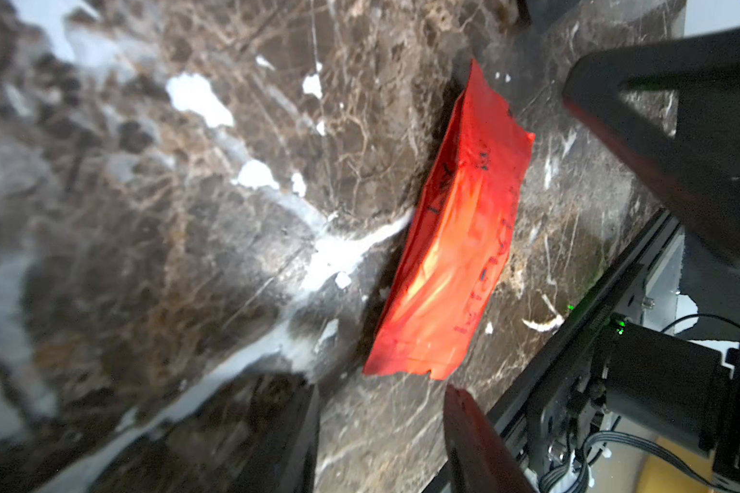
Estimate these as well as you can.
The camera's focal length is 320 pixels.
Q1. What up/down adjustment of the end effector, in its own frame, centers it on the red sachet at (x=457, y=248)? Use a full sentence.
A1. To line the gripper up with the red sachet at (x=457, y=248) in its own frame, it must move 3.3 centimetres up.

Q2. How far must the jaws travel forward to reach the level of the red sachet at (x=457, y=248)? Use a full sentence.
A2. In the gripper's forward direction, the gap from the tips to the red sachet at (x=457, y=248) measures 2.7 centimetres.

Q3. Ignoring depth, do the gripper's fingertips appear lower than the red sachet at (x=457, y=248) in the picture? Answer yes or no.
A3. Yes.

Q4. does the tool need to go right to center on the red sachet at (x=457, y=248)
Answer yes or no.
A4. yes

